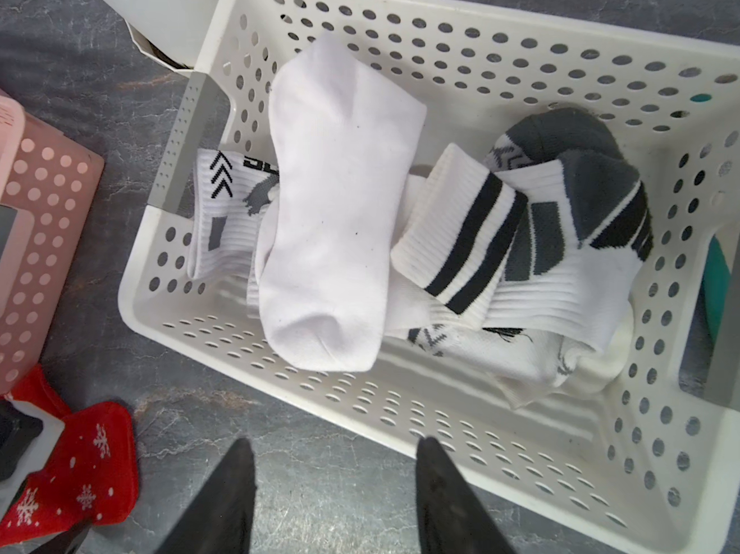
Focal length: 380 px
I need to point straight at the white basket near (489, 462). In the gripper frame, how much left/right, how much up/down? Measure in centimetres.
right by 7.5, then down by 7.9
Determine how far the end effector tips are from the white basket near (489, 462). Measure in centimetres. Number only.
12.4
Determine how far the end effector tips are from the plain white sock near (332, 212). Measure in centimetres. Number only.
13.1
